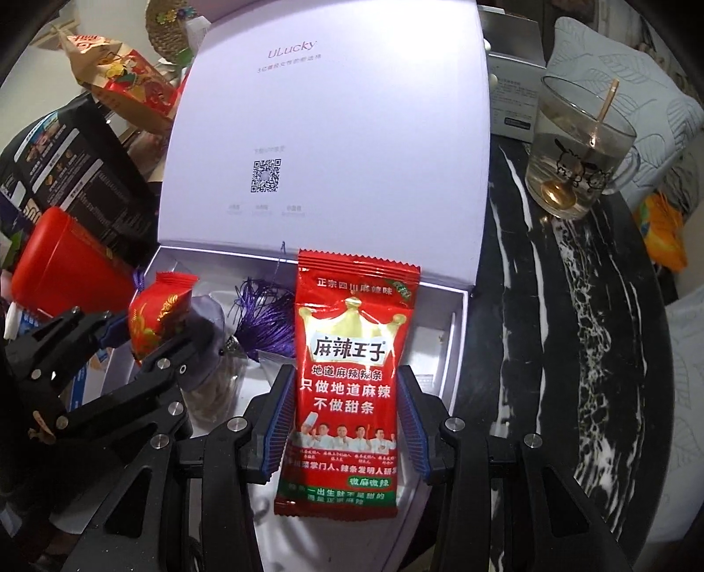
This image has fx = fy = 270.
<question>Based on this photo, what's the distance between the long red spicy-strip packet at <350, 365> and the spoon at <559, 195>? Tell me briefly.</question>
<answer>I get 21.5cm.</answer>
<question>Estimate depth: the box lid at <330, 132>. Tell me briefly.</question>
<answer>The depth is 11.6cm.</answer>
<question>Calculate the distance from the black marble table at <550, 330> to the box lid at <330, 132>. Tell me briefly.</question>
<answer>Looks like 18.3cm.</answer>
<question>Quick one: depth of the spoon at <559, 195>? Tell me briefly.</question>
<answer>It's roughly 16.2cm from the lens.</answer>
